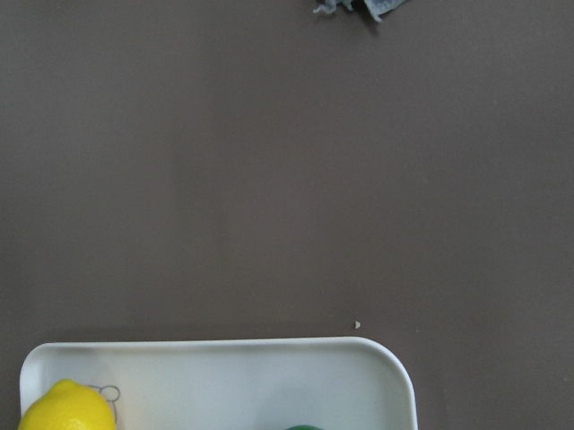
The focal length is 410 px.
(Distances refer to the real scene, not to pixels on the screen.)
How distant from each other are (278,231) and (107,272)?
5.80 inches

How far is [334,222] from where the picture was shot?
27.1cm

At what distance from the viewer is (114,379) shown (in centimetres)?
31.9

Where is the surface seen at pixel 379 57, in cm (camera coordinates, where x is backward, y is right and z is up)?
(-26.6, 5.9, 10.0)

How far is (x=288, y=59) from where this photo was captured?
0.285m

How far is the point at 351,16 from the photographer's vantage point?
0.893 ft

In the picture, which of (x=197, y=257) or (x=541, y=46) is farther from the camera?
(x=197, y=257)

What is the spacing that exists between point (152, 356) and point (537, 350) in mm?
255

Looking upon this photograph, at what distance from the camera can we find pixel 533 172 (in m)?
0.235

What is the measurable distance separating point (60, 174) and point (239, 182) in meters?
0.165

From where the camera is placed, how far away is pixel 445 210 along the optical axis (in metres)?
0.250

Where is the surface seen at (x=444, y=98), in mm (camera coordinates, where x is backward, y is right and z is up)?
(-252, 95, 70)

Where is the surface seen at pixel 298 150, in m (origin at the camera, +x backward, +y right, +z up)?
(-0.281, 0.007, 0.043)

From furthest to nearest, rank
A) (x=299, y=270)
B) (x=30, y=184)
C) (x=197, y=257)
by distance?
1. (x=30, y=184)
2. (x=197, y=257)
3. (x=299, y=270)

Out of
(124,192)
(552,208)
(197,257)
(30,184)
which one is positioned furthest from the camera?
(30,184)

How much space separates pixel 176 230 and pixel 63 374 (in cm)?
15.5

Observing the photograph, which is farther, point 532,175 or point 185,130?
point 185,130

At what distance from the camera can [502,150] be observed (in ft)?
0.790

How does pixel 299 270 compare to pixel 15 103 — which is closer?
pixel 299 270

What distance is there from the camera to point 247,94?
0.294m

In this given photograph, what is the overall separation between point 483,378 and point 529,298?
0.174ft

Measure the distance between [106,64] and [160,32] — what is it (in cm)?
5.5

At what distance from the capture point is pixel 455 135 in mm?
249
